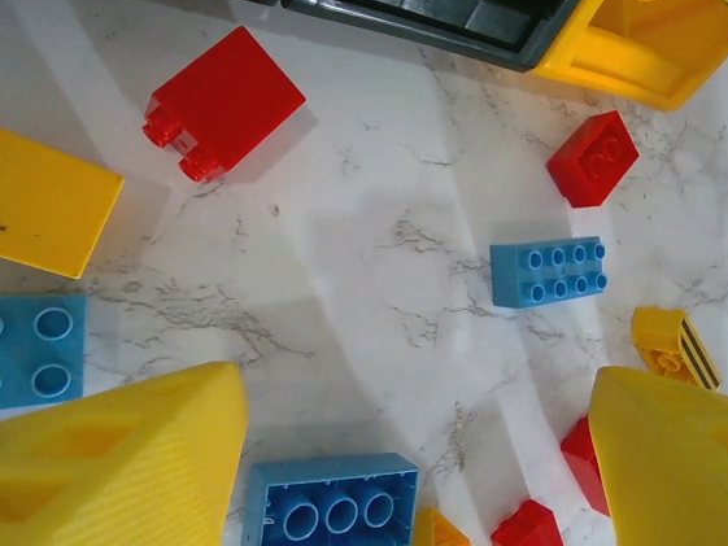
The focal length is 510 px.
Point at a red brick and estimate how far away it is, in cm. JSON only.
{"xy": [223, 101], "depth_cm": 16.2}
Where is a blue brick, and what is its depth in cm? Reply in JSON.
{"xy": [552, 273], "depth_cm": 25.6}
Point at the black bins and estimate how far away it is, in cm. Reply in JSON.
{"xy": [443, 22], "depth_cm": 20.6}
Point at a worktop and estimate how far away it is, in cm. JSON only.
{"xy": [389, 222], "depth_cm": 22.9}
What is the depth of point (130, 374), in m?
0.173
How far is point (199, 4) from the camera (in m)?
0.188
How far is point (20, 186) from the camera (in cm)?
13.3
